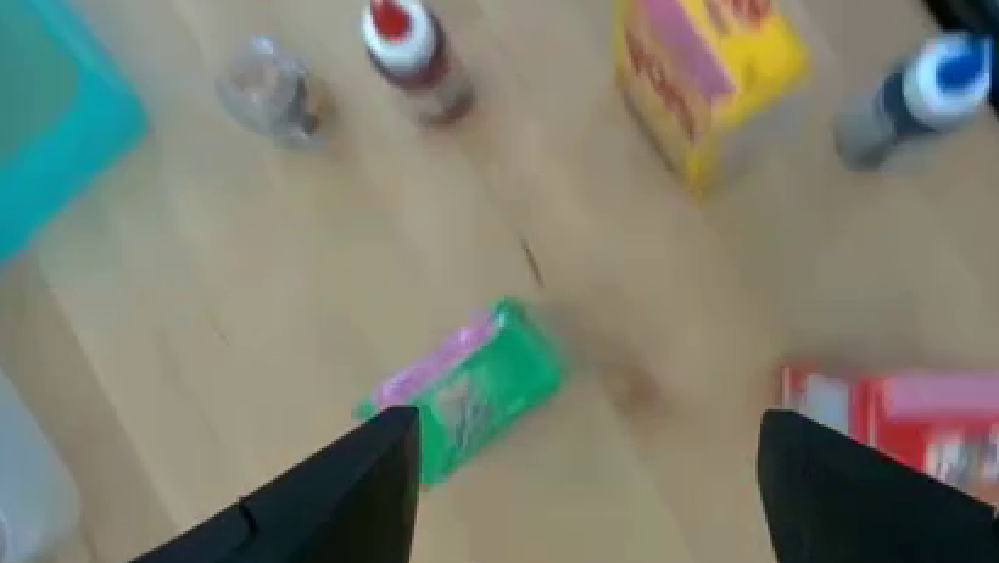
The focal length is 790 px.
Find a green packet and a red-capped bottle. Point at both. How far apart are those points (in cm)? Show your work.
Green packet: pixel (493, 371), depth ≈ 28.2 cm
Red-capped bottle: pixel (400, 30), depth ≈ 31.4 cm
Difference across the image ≈ 13.8 cm
Depth difference = 31.4 - 28.2 = 3.2 cm
Straight-line distance = √(difference across the image² + depth difference²) = √(13.8² + 3.2²) = 14.2 cm
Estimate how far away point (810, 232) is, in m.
0.393
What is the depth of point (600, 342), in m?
0.402
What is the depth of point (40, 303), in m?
0.433
